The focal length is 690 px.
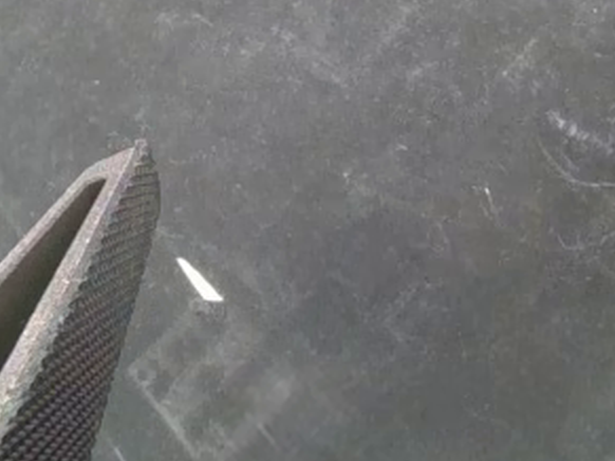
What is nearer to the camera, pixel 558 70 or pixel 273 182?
pixel 558 70

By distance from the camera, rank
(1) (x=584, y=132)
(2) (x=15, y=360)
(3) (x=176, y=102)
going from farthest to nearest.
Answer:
(3) (x=176, y=102), (1) (x=584, y=132), (2) (x=15, y=360)

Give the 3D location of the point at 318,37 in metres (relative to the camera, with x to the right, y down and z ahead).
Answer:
(0.004, -0.069, 0.245)

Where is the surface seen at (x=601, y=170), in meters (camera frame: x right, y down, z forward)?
(0.093, -0.019, 0.210)

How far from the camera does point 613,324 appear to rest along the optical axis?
0.668ft

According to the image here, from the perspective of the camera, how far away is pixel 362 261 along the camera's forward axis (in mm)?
231

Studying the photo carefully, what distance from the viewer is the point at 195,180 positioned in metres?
0.254

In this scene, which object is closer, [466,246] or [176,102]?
[466,246]

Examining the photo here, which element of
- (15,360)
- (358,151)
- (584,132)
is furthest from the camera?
(358,151)

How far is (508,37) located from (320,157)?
0.248 feet

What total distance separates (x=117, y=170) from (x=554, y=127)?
0.475 ft

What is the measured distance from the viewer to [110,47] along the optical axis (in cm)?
27.3

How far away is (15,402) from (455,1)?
0.193 metres

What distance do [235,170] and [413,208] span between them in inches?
2.62

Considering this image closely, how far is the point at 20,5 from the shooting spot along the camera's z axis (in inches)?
11.41

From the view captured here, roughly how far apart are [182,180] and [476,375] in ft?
0.409

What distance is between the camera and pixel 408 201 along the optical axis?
8.99 inches

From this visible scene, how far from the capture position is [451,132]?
22.6 cm

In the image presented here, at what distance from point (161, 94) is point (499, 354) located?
155 millimetres

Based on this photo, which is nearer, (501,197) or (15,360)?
(15,360)

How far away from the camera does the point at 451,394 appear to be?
217 mm

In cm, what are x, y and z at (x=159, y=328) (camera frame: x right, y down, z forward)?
(-5.3, 3.5, 25.3)

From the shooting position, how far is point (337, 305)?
232 millimetres
